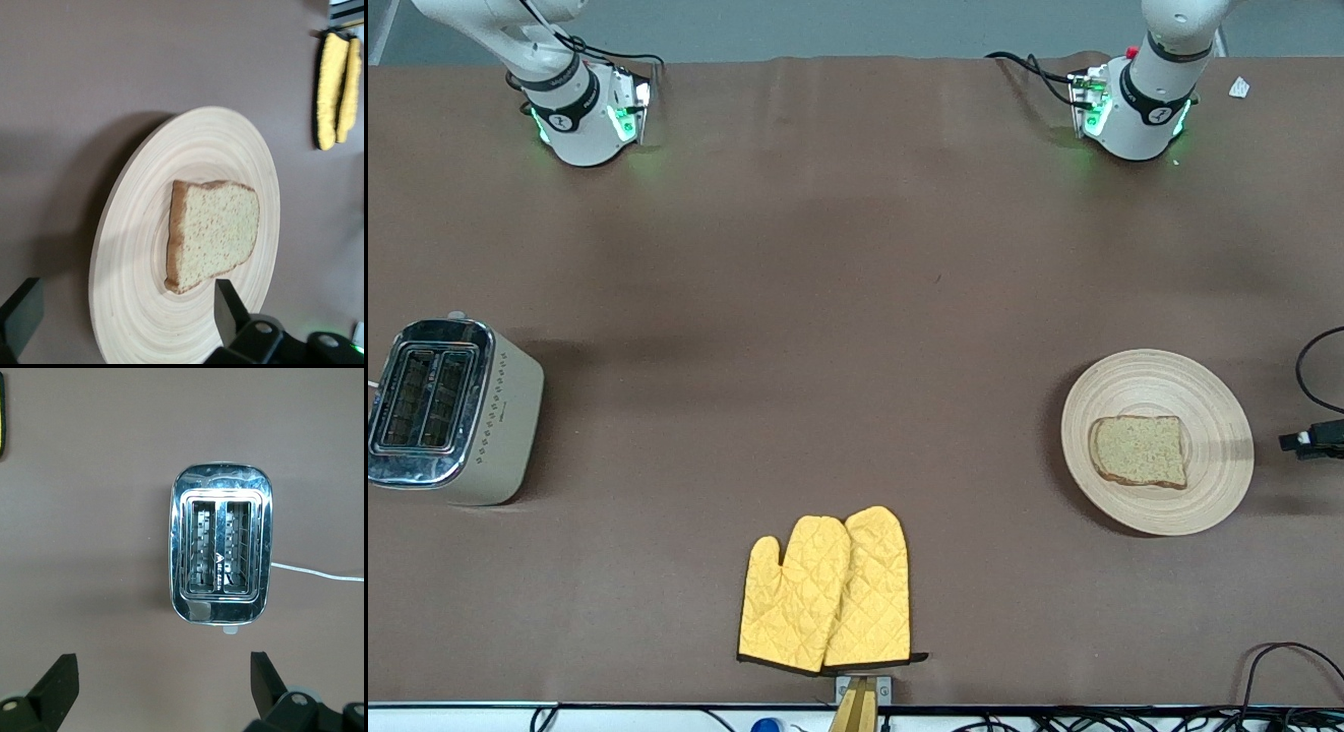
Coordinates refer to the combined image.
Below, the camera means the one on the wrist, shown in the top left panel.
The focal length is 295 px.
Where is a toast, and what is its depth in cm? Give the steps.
Pixel: (213, 235)
Endpoints: (209, 277), (216, 181)
Apparent span = √((216 - 209)² + (277 - 181)²) = 96 px
Real span ≈ 11.1 cm
Depth = focal length · real span / apparent span = 295 · 11.1 / 96 = 34.1 cm
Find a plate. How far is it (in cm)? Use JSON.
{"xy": [130, 302], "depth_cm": 26.7}
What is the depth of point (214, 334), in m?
0.369
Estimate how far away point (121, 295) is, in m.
0.255
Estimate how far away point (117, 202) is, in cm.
23.2
